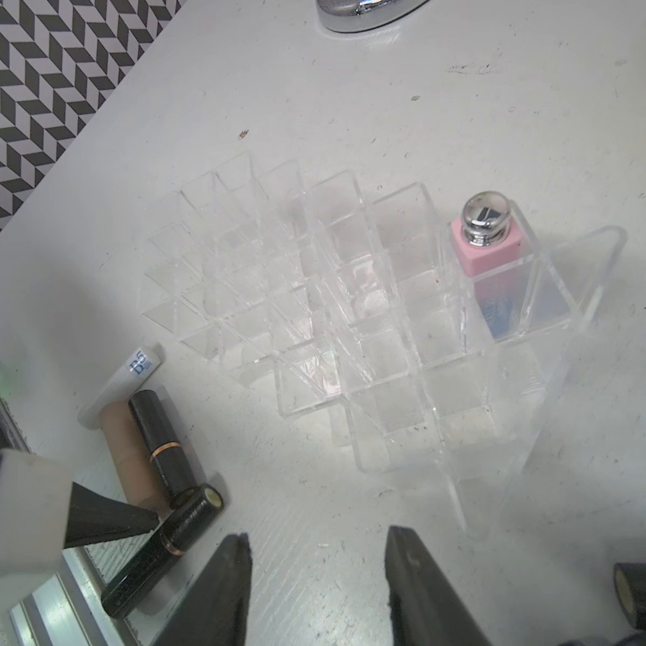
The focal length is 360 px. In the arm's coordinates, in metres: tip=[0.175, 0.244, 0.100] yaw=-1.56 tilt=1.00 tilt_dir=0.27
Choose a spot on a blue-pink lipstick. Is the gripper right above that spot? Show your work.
Blue-pink lipstick: pixel (492, 262)
Going straight down, the gripper lands at: (379, 546)
Offset right in the picture ≈ 0.064 m
Offset up in the picture ≈ 0.091 m
Picture right, in the arm's axes = (cos(yaw), sin(yaw)) = (cos(-1.56), sin(-1.56)) = (0.011, -1.000)
Picture up, in the arm's axes = (-sin(yaw), cos(yaw)) = (1.000, 0.011)
Move = offset right × picture right + offset up × picture up = 0.064 × (0.011, -1.000) + 0.091 × (1.000, 0.011) = (0.092, -0.063) m
Target = tip + move = (0.175, 0.244) + (0.092, -0.063) = (0.267, 0.181) m
Length of the move = √(0.092² + (-0.063)²) = 0.112 m
Lined up (within 0.02 m)? 0.112 ≥ 0.02, so no
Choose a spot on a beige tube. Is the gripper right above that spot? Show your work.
Beige tube: pixel (122, 458)
Going straight down, the gripper lands at: (379, 546)
Offset right in the picture ≈ -0.154 m
Offset up in the picture ≈ 0.044 m
Picture right, in the arm's axes = (cos(yaw), sin(yaw)) = (cos(-1.56), sin(-1.56)) = (0.011, -1.000)
Picture up, in the arm's axes = (-sin(yaw), cos(yaw)) = (1.000, 0.011)
Move = offset right × picture right + offset up × picture up = -0.154 × (0.011, -1.000) + 0.044 × (1.000, 0.011) = (0.042, 0.154) m
Target = tip + move = (0.175, 0.244) + (0.042, 0.154) = (0.217, 0.398) m
Length of the move = √(0.042² + 0.154²) = 0.160 m
Lined up (within 0.02 m)? 0.160 ≥ 0.02, so no
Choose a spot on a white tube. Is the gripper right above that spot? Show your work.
White tube: pixel (126, 374)
Going straight down, the gripper lands at: (379, 546)
Offset right in the picture ≈ -0.173 m
Offset up in the picture ≈ 0.102 m
Picture right, in the arm's axes = (cos(yaw), sin(yaw)) = (cos(-1.56), sin(-1.56)) = (0.011, -1.000)
Picture up, in the arm's axes = (-sin(yaw), cos(yaw)) = (1.000, 0.011)
Move = offset right × picture right + offset up × picture up = -0.173 × (0.011, -1.000) + 0.102 × (1.000, 0.011) = (0.100, 0.174) m
Target = tip + move = (0.175, 0.244) + (0.100, 0.174) = (0.275, 0.418) m
Length of the move = √(0.100² + 0.174²) = 0.201 m
Lined up (within 0.02 m)? 0.201 ≥ 0.02, so no
